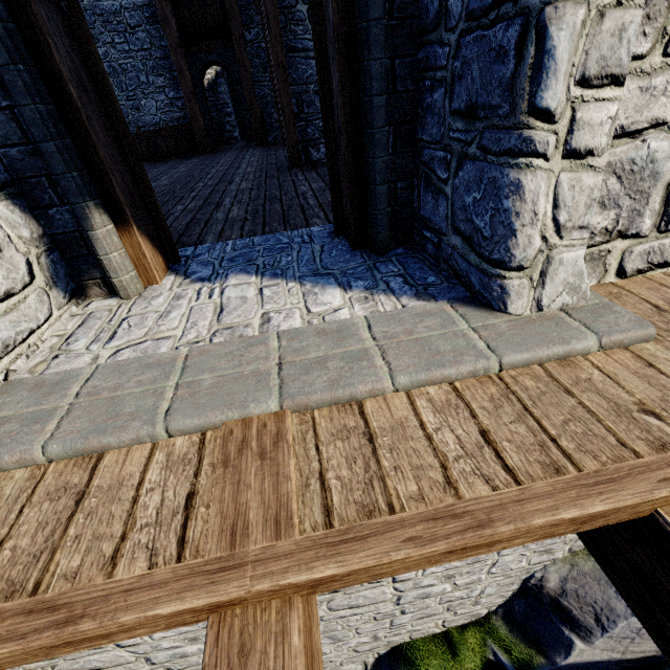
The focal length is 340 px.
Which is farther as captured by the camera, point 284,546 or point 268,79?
point 268,79

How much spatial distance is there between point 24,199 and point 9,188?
4.3 inches

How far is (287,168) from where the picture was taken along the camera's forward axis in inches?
294

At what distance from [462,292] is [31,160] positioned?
2936 mm

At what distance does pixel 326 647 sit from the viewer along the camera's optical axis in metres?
5.52

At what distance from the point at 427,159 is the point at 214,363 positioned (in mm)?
1979

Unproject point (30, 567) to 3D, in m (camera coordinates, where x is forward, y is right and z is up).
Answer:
(1.14, -1.03, -0.79)

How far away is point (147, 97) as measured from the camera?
38.7ft

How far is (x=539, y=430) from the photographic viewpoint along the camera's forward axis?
135 cm

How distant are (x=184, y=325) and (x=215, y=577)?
5.21 feet

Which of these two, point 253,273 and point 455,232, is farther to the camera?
point 253,273

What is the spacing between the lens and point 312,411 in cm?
158

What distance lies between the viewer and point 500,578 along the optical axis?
5027 millimetres

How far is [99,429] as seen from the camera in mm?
1523

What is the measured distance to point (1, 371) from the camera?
6.25 feet

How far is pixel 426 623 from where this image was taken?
567 centimetres

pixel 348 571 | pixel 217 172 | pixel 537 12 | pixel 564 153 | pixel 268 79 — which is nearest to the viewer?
pixel 348 571

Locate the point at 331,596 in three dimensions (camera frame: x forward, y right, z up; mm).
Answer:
(4363, -48, -3402)

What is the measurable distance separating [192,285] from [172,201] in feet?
13.0

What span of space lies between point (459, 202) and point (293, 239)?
1.82 meters

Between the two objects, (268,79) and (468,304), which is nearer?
(468,304)

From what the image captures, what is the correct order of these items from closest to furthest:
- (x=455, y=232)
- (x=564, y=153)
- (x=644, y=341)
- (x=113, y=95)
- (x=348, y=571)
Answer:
(x=348, y=571)
(x=564, y=153)
(x=644, y=341)
(x=455, y=232)
(x=113, y=95)

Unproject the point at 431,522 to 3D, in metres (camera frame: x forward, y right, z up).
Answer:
(1.08, 0.31, -0.61)
